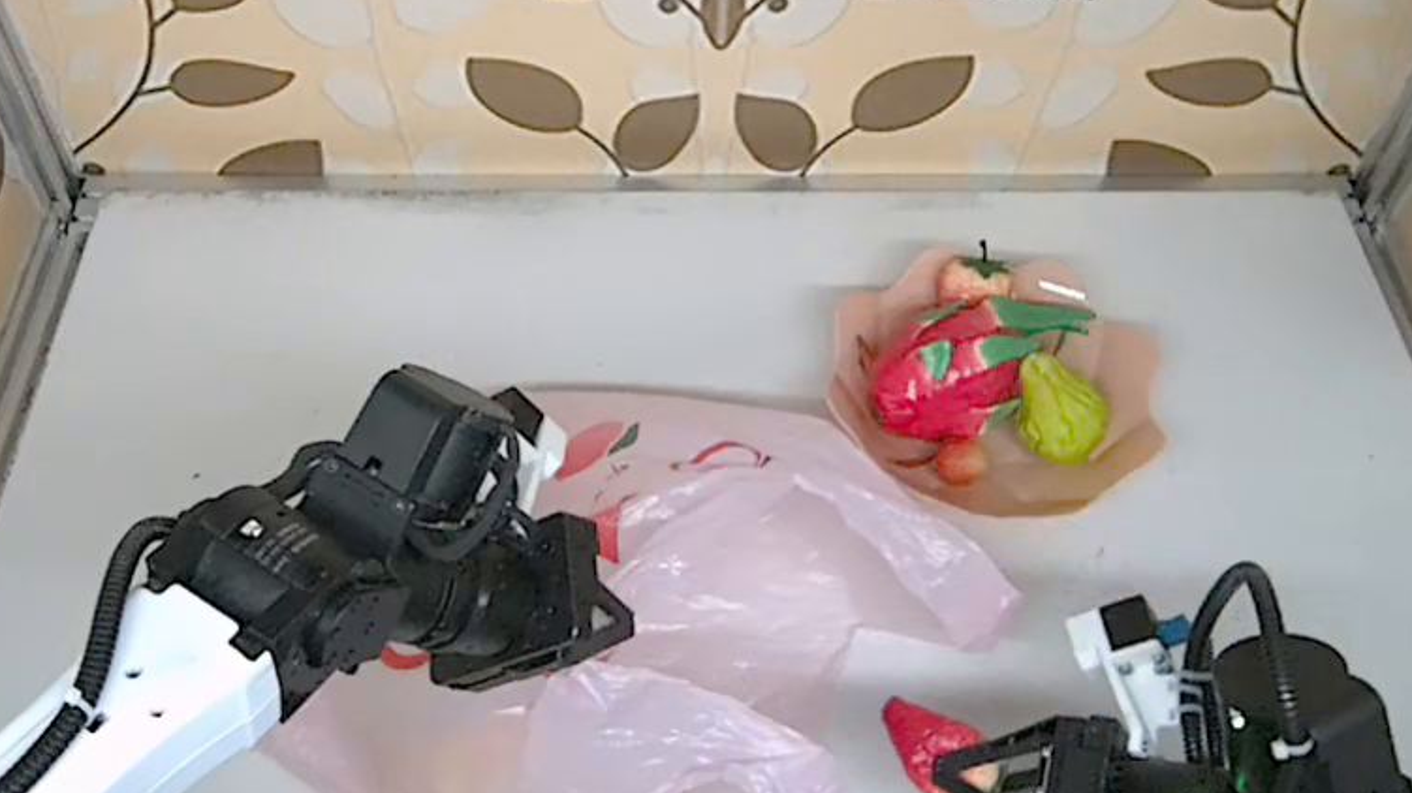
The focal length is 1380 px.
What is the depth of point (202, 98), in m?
1.193
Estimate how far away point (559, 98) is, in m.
1.196
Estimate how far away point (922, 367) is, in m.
0.980
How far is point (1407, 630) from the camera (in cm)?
95.6
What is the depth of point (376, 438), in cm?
59.4
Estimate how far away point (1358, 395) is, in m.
1.086
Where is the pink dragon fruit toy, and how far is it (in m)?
(952, 373), 0.978 m
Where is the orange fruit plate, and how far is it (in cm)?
(865, 314), 108.2 cm
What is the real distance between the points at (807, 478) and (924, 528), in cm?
7.7
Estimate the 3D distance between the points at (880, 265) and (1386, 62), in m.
0.465
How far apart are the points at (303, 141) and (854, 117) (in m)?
0.486
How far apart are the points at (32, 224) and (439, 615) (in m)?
0.812
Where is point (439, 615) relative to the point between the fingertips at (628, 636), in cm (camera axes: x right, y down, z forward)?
-8.6, -3.8, -12.8
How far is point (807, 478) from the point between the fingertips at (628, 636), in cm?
16.1
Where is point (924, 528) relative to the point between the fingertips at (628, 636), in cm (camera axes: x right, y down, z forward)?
18.0, -4.5, 8.9
